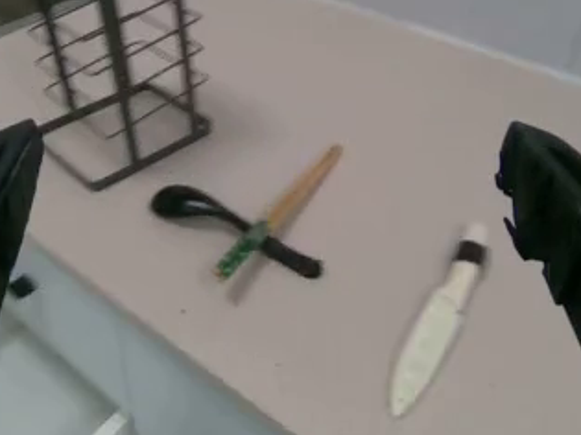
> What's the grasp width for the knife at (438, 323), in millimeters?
31 millimeters
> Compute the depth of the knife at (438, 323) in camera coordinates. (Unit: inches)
17.6 inches
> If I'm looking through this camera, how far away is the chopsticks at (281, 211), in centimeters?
52.7 centimeters
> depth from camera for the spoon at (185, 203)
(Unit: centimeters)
52.2 centimeters
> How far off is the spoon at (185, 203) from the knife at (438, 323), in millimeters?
227 millimeters
